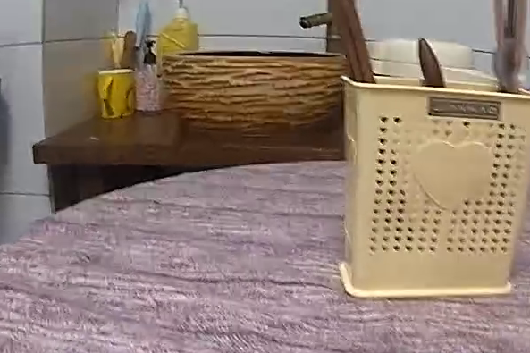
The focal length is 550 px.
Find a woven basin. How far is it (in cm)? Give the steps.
Position in the image: (216, 88)
Edge pixels: (254, 52), (254, 128)
Apparent size = 128 - 52 = 76 px
True size ≈ 13.2 cm
Depth = focal length · true size / apparent size = 550 · 13.2 / 76 = 95.5 cm
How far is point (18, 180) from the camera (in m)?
0.995
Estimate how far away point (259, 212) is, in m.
0.567
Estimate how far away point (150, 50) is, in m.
1.208
